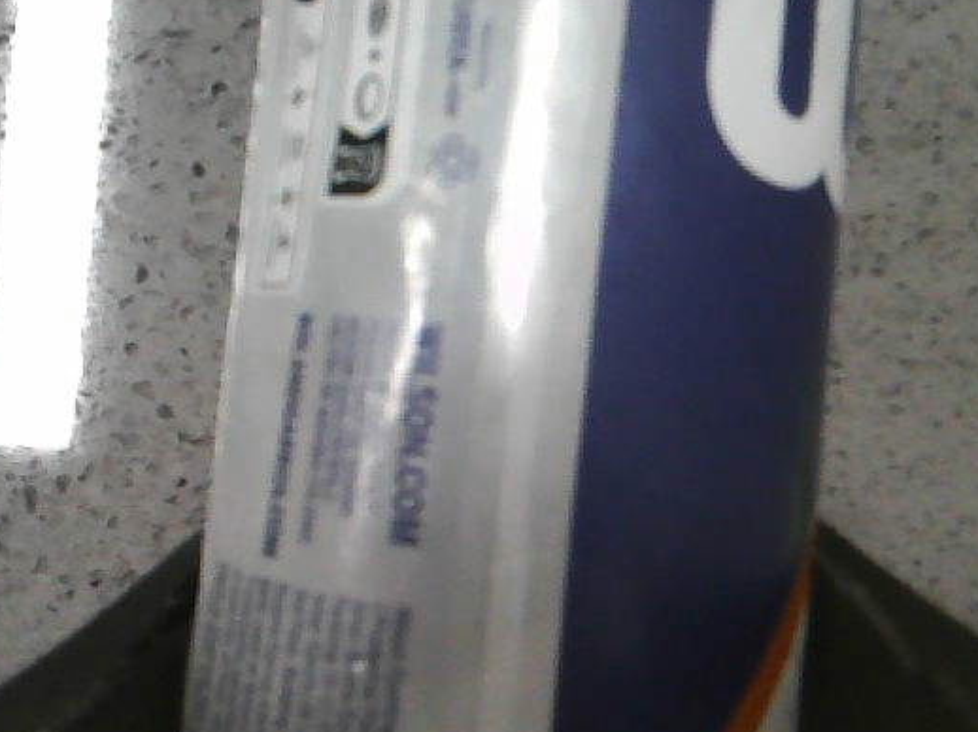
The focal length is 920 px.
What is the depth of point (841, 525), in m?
0.162
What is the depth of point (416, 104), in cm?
7.6
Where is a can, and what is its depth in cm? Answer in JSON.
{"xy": [506, 565], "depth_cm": 7.3}
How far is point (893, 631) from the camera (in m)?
0.084
